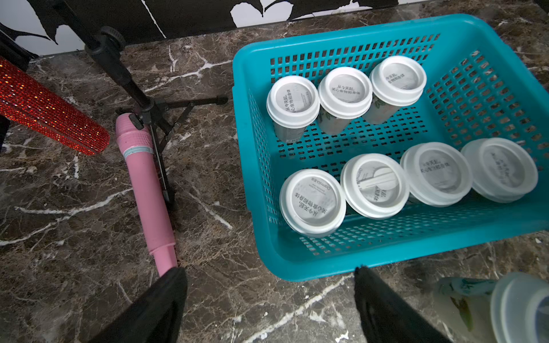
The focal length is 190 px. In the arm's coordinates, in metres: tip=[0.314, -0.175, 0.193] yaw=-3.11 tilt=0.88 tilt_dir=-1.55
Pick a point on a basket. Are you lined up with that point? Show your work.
Basket: pixel (326, 36)
Going straight down, the gripper lands at: (268, 267)
Error right in the picture ≈ 0.078 m
Error up in the picture ≈ 0.258 m
Picture right, in the arm's axes = (cos(yaw), sin(yaw)) = (cos(-3.11), sin(-3.11)) = (-1.000, -0.032)
Picture up, in the arm's axes = (-sin(yaw), cos(yaw)) = (0.032, -1.000)
Move = error right × picture right + error up × picture up = 0.078 × (-1.000, -0.032) + 0.258 × (0.032, -1.000) = (-0.070, -0.260) m
Target = tip + move = (0.314, -0.175) + (-0.070, -0.260) = (0.244, -0.435) m
Distance to move = √((-0.070)² + (-0.260)²) = 0.269 m
Lined up (within 0.02 m)? 0.269 ≥ 0.02, so no
